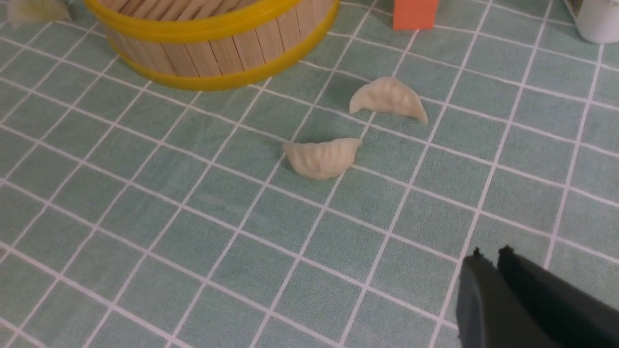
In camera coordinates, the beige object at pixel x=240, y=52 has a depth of 13.6 inches.
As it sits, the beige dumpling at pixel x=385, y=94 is 1.0 inches tall.
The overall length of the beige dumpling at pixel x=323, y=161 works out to 1.8 inches.
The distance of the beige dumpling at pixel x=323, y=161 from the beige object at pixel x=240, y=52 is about 4.5 inches.
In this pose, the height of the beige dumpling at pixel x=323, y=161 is 1.0 inches.
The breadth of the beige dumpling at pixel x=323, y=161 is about 1.1 inches.
